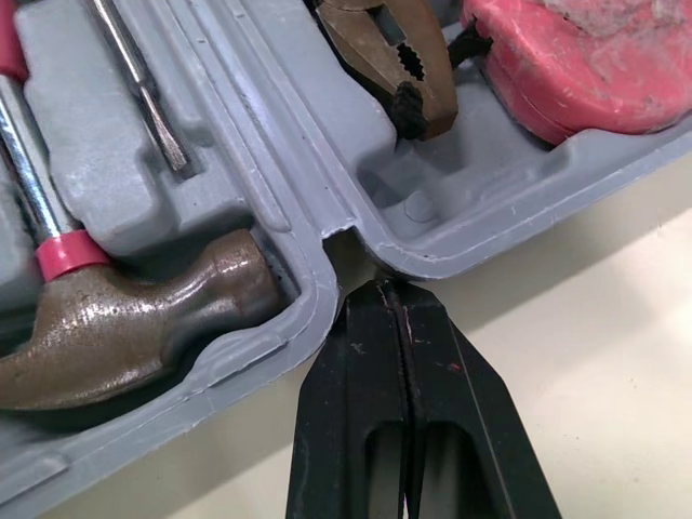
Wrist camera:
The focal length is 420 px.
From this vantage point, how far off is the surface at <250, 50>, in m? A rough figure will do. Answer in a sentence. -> The surface at <250, 50> is at a depth of 0.10 metres.
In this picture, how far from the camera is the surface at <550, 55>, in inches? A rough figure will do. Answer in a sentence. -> The surface at <550, 55> lies at roughly 4 inches from the camera.
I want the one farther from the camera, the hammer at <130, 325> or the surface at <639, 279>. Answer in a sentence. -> In terms of distance to the camera, between the hammer at <130, 325> and the surface at <639, 279> the larger belongs to the surface at <639, 279>.
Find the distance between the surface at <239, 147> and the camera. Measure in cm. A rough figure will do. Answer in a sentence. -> The estimated depth of the surface at <239, 147> from the camera is 9 centimetres.
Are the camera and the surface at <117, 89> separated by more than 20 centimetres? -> no
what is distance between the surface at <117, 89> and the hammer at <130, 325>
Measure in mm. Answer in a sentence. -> The 3D distance between the surface at <117, 89> and the hammer at <130, 325> comes to 56 millimetres.
